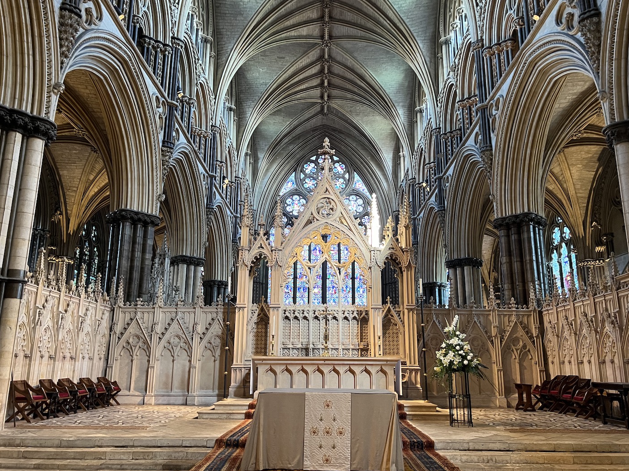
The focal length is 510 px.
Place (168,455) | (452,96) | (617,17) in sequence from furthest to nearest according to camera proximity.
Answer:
1. (452,96)
2. (617,17)
3. (168,455)

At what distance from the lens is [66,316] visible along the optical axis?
34.5 feet

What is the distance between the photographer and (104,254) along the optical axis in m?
28.2

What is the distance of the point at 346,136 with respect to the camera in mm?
34869

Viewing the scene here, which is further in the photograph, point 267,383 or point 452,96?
point 452,96

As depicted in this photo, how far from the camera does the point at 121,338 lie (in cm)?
1255

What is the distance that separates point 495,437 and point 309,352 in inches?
187

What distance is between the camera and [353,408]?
555 centimetres

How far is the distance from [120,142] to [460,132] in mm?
12084

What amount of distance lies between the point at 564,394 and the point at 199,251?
14.7 meters

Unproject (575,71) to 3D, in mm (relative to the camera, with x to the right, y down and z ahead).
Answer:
(6149, -3871, 12016)

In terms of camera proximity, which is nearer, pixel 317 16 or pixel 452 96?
pixel 452 96

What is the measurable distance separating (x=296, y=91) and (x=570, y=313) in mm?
22556

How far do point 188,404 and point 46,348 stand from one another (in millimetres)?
3680

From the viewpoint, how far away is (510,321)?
1257 cm

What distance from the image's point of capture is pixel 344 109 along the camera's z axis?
106 feet

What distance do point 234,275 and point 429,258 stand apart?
11.4 meters

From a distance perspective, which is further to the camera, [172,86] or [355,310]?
[172,86]

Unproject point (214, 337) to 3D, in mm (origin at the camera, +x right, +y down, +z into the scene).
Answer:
(-2449, 2500, 12563)

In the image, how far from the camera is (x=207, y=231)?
23.2m

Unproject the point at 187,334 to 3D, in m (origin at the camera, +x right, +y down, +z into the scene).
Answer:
(-3.09, 2.43, 12.55)

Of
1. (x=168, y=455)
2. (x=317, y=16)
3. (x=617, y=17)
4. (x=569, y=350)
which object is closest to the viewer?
(x=168, y=455)

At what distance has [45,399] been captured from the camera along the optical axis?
8848mm
